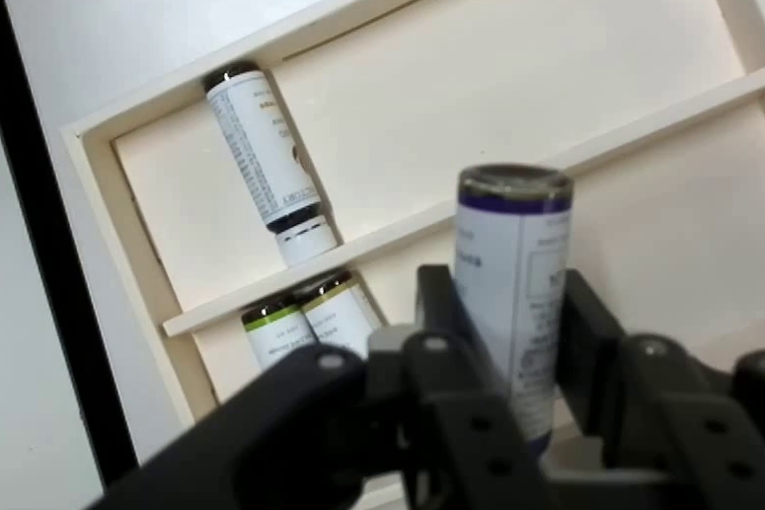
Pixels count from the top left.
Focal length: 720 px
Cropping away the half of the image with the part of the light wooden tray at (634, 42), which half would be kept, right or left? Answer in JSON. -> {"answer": "left"}
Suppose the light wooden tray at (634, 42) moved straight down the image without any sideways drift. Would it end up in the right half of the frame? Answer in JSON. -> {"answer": "yes"}
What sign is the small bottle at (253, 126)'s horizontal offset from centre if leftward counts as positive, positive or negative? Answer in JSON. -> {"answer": "positive"}
